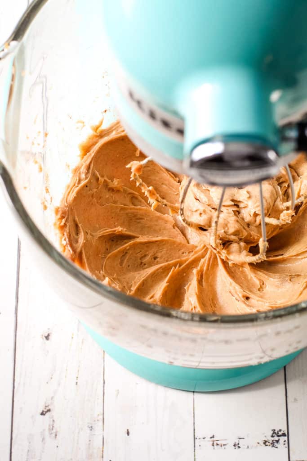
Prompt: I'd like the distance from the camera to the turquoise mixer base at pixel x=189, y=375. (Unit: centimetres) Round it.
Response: 68

